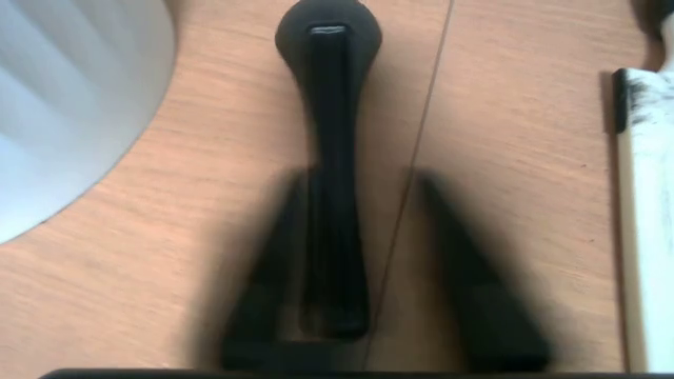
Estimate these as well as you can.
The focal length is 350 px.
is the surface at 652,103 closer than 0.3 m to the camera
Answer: Yes
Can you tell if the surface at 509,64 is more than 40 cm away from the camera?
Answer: No
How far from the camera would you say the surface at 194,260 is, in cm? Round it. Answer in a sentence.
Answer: The surface at 194,260 appears at a camera distance of 14 cm.
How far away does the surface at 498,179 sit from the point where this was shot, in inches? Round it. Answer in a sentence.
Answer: The surface at 498,179 sits 6 in from the camera.
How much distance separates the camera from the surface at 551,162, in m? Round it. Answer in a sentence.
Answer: The estimated depth of the surface at 551,162 from the camera is 0.16 m.
